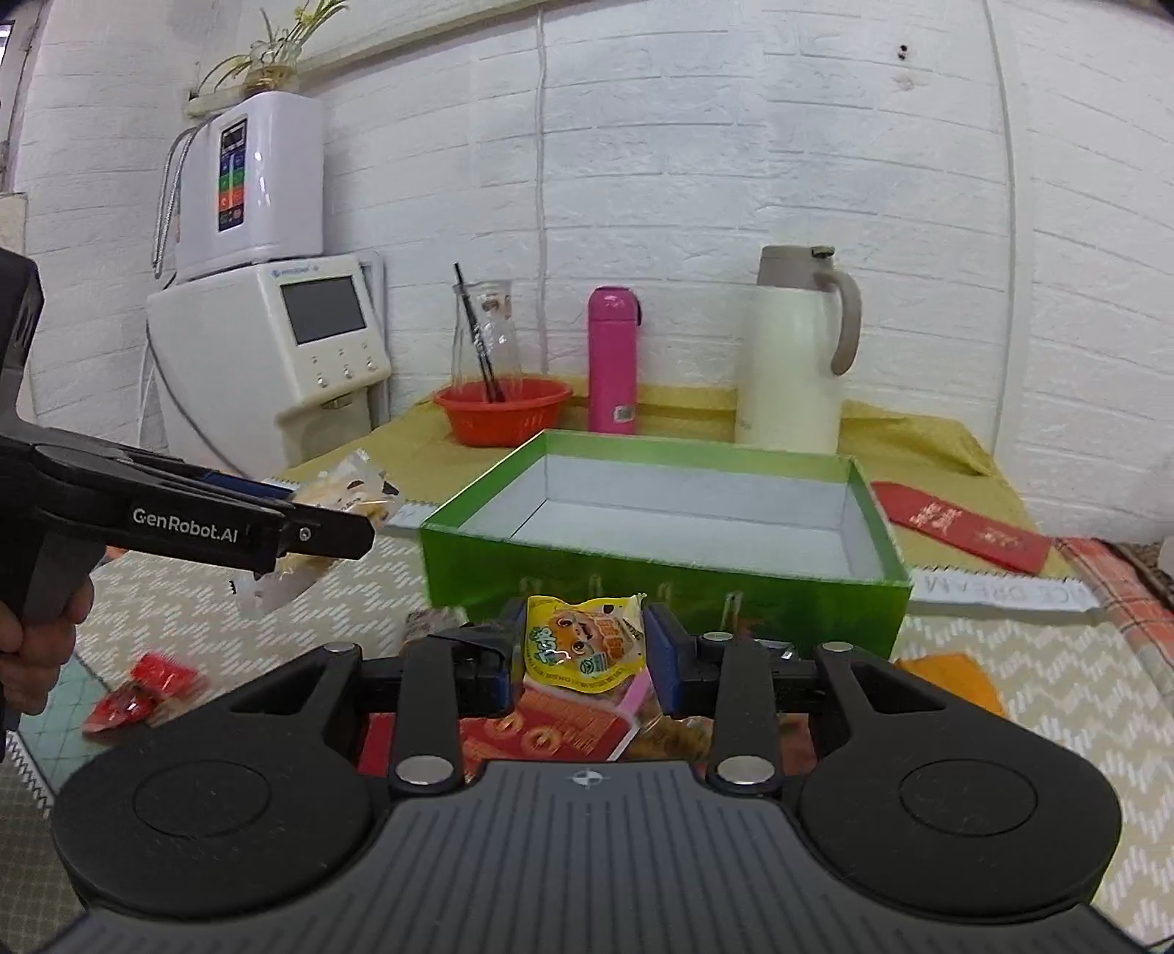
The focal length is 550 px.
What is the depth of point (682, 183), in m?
0.654
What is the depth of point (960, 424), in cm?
62.8
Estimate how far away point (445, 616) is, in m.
0.303
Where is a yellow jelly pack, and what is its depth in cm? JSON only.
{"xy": [588, 647], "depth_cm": 12.9}
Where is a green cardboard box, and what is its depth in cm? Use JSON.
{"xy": [776, 544], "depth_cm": 42.8}
